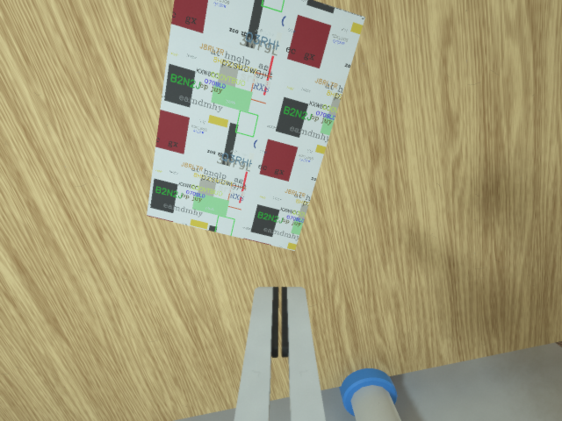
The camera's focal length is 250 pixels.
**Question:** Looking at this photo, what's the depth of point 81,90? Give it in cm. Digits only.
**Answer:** 29.6

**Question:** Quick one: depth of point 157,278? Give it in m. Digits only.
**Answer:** 0.364

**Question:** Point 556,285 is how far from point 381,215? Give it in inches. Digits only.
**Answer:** 11.9

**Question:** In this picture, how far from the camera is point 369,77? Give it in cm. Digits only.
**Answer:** 29.8

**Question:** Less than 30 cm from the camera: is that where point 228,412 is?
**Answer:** nope

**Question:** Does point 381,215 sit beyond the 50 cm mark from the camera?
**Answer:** nope

